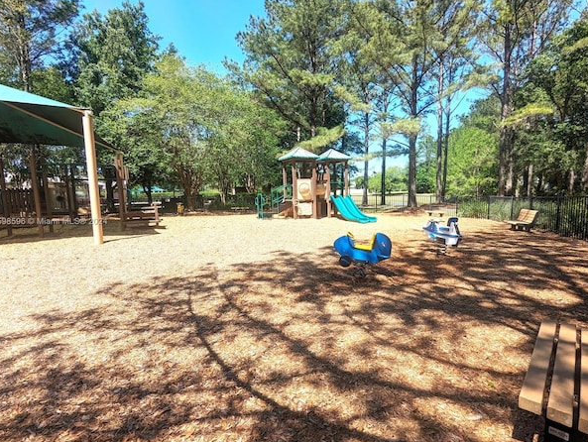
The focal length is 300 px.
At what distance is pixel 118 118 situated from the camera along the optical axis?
735 inches

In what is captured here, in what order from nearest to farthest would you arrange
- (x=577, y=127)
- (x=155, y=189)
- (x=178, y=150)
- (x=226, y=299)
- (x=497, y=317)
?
(x=497, y=317)
(x=226, y=299)
(x=577, y=127)
(x=178, y=150)
(x=155, y=189)

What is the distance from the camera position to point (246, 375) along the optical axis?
251 centimetres

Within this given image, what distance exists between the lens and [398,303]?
3.95 metres

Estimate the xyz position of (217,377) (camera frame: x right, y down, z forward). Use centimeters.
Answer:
(-62, 128, 249)

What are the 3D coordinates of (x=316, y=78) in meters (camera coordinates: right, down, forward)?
(1.48, -9.20, 19.70)

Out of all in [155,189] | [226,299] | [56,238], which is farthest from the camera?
[155,189]

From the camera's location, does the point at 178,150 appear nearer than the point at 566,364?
No

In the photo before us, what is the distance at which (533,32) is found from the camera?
19.5 metres

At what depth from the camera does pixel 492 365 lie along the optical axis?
8.38 ft

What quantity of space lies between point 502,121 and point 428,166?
44630 millimetres

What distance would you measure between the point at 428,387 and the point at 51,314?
4270mm

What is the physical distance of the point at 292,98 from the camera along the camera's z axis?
78.9ft

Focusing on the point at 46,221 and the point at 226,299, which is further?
the point at 46,221

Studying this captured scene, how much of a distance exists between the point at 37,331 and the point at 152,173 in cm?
2133

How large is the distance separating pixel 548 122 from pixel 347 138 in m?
18.1

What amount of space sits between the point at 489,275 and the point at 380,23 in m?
16.5

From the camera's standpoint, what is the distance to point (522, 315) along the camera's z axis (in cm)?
349

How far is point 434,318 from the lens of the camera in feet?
11.4

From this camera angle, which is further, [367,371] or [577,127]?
[577,127]

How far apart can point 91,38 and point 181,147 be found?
43.2 ft

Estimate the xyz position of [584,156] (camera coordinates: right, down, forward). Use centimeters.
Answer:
(1362, -304, 1412)

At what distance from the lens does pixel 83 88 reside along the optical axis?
21.0 metres
